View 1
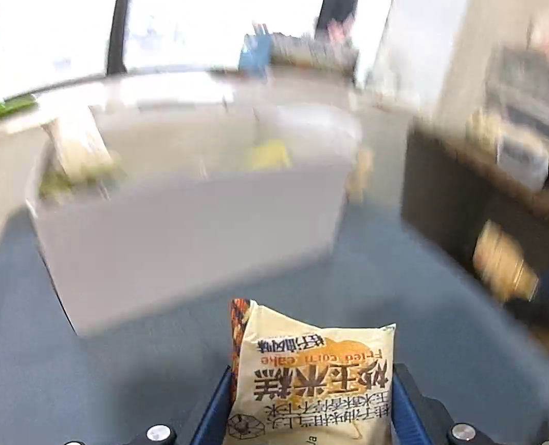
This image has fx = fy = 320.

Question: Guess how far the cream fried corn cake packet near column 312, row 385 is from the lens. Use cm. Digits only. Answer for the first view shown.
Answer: 10.2

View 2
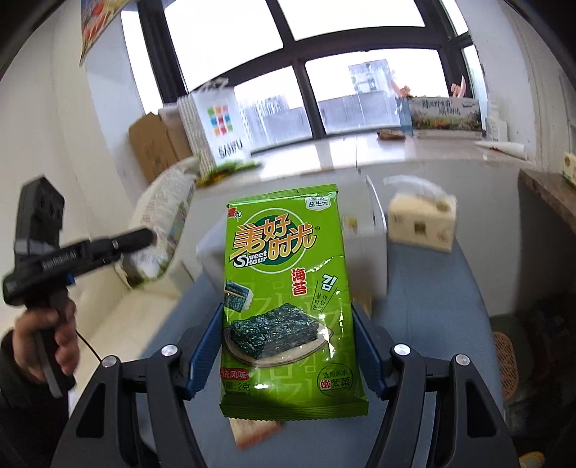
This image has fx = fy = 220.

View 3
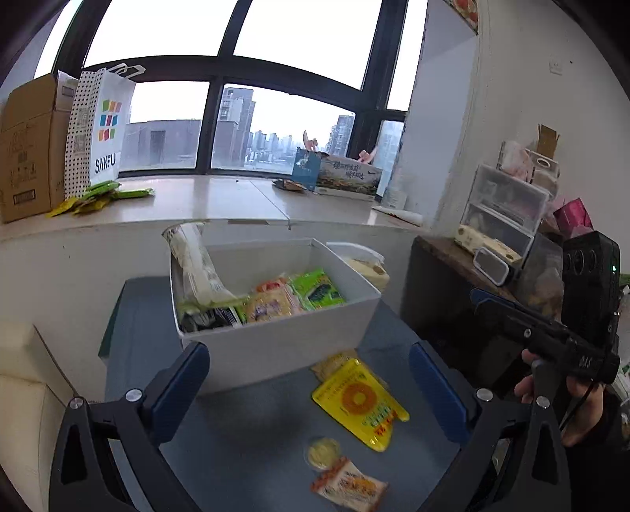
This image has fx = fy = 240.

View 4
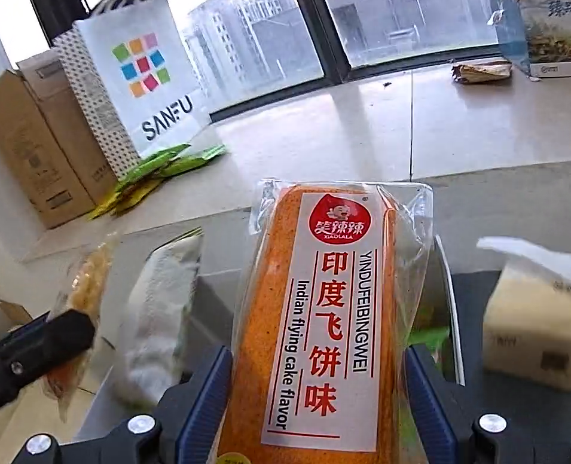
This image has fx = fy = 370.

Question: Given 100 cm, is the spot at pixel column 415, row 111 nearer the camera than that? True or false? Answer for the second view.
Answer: True

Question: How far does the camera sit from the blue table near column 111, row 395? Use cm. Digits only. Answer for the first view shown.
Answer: 18.8

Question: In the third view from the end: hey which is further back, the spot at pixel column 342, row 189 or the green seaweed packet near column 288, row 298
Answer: spot at pixel column 342, row 189

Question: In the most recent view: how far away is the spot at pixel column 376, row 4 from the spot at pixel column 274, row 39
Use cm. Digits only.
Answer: 27.5

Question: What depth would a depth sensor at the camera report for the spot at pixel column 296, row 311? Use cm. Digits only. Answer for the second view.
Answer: 10.7

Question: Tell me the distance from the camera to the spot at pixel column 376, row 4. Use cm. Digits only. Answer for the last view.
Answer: 72.5

